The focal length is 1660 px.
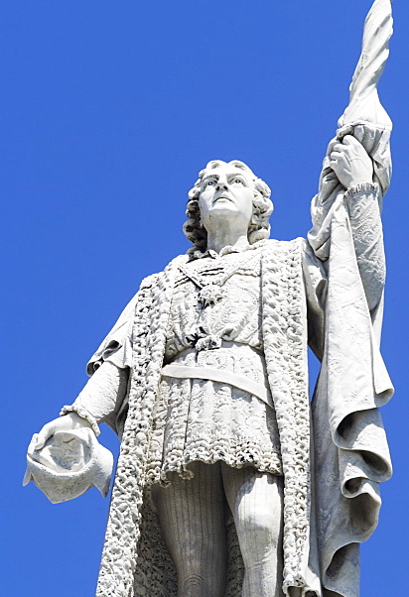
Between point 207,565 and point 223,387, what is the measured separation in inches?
38.7

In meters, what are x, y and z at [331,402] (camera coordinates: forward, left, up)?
(9.06, -0.69, -0.57)

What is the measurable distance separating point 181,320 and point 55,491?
1.30 m

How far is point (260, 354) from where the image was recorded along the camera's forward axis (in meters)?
9.38

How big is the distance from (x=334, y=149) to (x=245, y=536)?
251cm

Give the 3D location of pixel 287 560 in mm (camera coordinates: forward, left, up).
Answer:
(8614, -431, -1364)

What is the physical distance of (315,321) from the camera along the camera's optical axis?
978 centimetres

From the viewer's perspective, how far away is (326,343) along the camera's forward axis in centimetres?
940

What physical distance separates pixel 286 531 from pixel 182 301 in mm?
1655

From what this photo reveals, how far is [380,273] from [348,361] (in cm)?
70

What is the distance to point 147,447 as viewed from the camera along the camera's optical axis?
9170mm

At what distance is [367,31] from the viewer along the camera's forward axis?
10.5m

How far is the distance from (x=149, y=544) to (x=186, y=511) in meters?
0.32

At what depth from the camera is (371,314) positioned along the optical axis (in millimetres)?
9606

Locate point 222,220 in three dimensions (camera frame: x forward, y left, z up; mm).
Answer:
(10091, -111, 473)

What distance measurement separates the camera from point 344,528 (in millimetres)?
8800

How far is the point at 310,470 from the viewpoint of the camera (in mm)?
9022

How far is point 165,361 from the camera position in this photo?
9.57 metres
